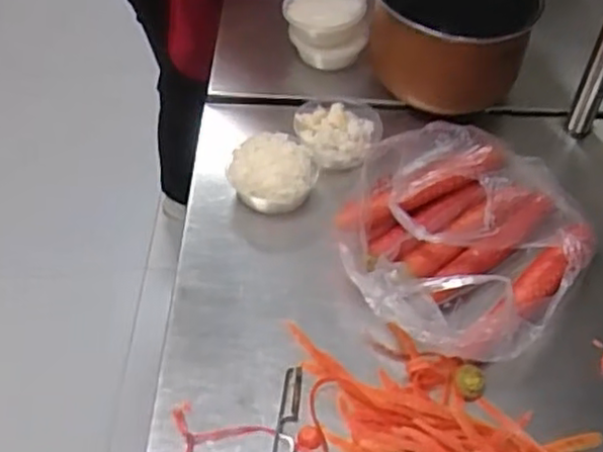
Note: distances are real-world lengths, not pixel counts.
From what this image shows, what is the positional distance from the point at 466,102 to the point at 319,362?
1.484 feet

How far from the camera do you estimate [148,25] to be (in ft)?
4.759

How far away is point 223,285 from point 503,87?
0.465 meters

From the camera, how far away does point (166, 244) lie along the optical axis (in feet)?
6.576

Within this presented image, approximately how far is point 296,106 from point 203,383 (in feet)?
1.431

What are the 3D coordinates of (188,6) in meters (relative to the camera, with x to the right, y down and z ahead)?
(-0.201, -0.393, 1.307)

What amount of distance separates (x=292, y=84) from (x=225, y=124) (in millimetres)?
157

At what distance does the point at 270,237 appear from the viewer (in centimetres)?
85.6

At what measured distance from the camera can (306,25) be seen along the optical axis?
39.64 inches

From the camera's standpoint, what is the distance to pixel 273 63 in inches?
45.10

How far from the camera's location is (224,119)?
100.8 centimetres

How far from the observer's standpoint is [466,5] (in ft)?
3.130

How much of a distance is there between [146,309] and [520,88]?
1.238m

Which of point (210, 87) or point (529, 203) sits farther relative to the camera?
point (210, 87)

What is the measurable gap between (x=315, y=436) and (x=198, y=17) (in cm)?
86.5

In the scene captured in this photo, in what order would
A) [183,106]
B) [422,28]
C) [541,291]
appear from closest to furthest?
[541,291]
[422,28]
[183,106]

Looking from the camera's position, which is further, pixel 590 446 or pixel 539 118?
pixel 539 118

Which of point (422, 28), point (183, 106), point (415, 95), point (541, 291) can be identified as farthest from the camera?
point (183, 106)

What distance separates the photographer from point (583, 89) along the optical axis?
932 mm

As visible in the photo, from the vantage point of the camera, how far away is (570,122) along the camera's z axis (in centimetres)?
96.0

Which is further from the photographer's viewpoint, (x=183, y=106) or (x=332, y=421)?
(x=183, y=106)

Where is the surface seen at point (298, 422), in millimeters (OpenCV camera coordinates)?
(-2, 189, 696)

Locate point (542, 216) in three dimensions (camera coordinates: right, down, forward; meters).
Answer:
(0.266, -0.010, 0.778)
